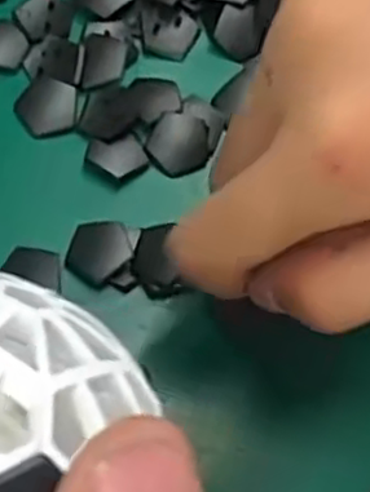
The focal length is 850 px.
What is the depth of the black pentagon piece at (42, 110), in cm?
26.2
